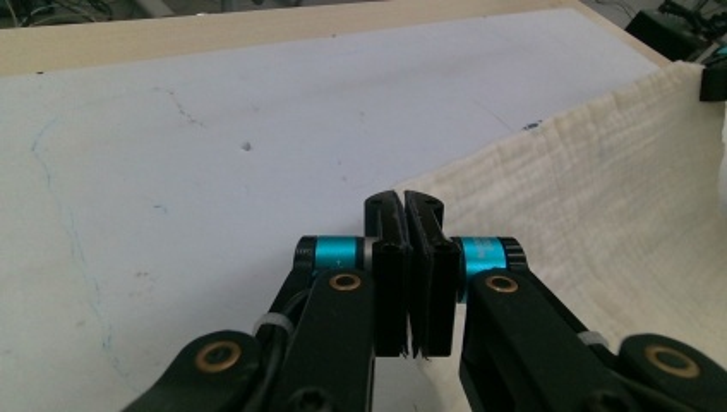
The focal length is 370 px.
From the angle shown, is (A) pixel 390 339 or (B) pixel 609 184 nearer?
(A) pixel 390 339

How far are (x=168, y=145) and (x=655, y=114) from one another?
290mm

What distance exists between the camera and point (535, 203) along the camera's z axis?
200mm

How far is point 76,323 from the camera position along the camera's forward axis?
0.461ft

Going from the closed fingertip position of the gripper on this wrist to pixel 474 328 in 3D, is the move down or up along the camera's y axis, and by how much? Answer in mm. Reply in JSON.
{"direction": "down", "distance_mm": 17}

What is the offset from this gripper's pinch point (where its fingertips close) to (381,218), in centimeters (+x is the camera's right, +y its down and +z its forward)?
(-0.5, -0.4, -1.8)

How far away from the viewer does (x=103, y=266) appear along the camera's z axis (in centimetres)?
15.5

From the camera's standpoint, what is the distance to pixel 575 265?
8.41 inches

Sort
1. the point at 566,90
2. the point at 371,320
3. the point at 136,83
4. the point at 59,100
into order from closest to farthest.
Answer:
the point at 371,320 < the point at 59,100 < the point at 136,83 < the point at 566,90

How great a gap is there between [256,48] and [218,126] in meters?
0.087

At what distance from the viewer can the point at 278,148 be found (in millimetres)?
220

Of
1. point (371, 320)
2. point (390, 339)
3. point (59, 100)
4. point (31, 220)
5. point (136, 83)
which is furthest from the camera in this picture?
point (136, 83)

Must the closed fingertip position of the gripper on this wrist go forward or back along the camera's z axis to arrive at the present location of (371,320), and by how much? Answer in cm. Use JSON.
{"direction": "back", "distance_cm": 5.1}

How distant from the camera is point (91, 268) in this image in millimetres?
154

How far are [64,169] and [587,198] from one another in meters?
0.278

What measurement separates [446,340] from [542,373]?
33 mm

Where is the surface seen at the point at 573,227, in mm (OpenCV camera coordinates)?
(122, 12, 215)

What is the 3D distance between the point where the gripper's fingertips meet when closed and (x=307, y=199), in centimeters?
9.8

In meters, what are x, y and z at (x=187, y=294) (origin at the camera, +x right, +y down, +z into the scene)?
(-0.075, 0.037, 0.157)

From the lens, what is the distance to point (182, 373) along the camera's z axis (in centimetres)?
5.3

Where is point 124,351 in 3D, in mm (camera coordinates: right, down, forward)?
(-90, 55, 139)

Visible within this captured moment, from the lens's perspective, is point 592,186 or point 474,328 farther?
point 592,186

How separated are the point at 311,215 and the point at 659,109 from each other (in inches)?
8.84

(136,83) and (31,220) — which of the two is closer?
(31,220)

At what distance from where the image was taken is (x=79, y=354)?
0.443 ft

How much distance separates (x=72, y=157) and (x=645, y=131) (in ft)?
1.056

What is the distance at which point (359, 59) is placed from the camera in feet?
0.979
